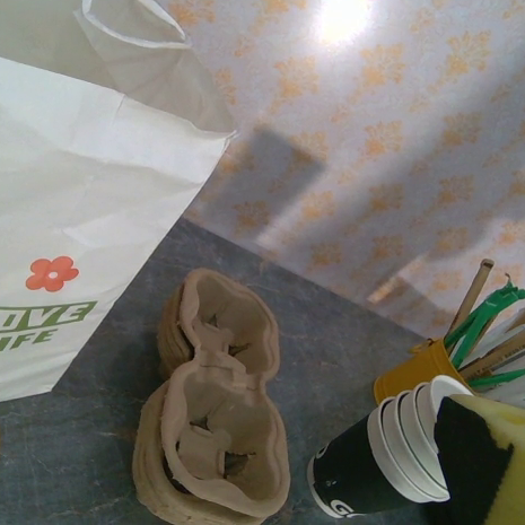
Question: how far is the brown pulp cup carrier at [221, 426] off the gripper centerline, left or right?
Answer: It's 0.005m to the right.

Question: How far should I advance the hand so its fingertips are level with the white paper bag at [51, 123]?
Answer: Around 0.086m to go.

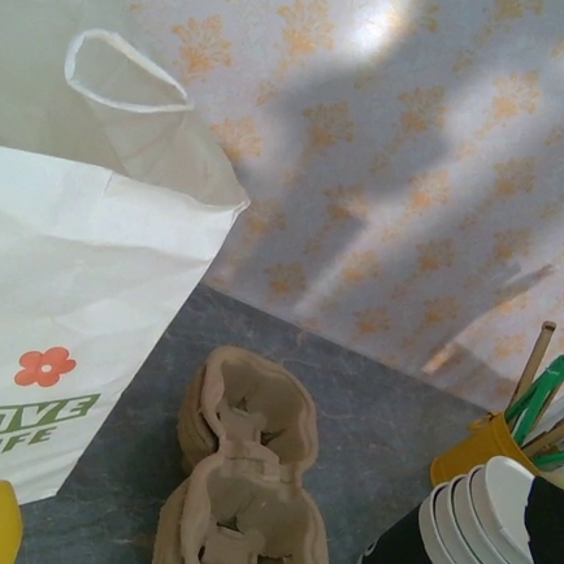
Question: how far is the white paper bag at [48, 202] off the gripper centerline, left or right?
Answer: It's 0.070m to the left.

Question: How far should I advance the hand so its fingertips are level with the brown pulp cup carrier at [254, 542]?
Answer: Around 0.186m to go.

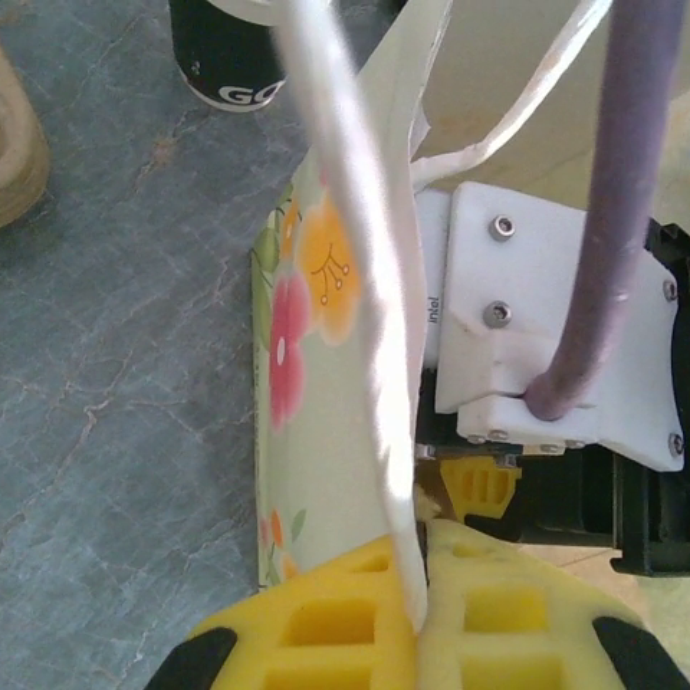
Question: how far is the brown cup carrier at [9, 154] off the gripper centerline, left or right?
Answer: It's 0.172m to the left.

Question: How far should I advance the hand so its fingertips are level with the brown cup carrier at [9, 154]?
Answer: Around 0.167m to go.

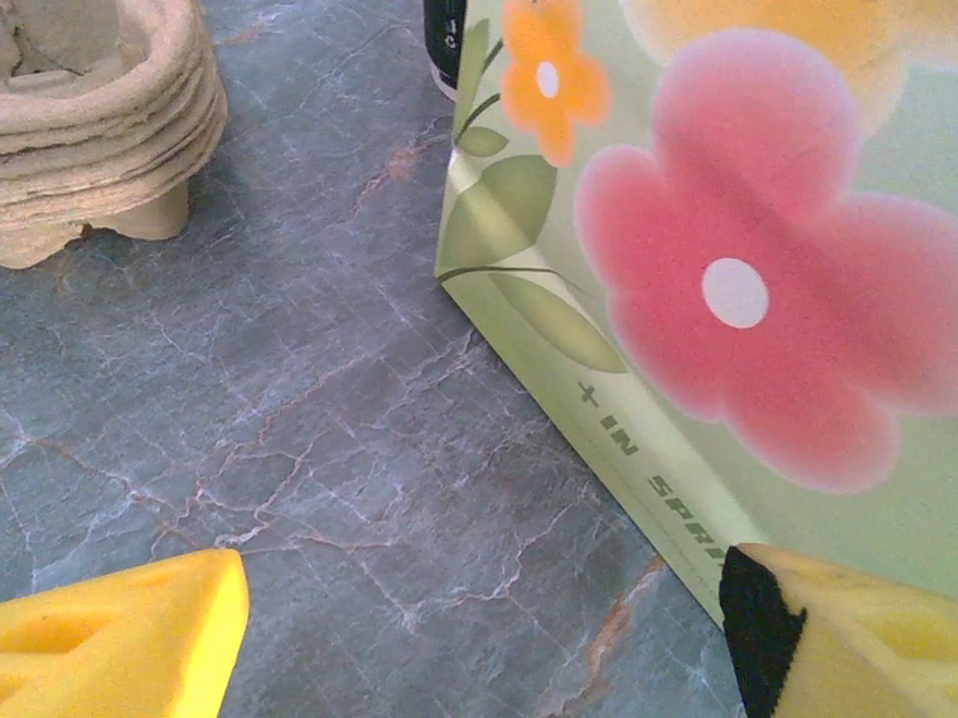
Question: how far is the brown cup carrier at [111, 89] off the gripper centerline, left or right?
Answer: It's 0.087m to the left.

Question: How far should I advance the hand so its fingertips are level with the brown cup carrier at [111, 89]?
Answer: Around 0.080m to go.

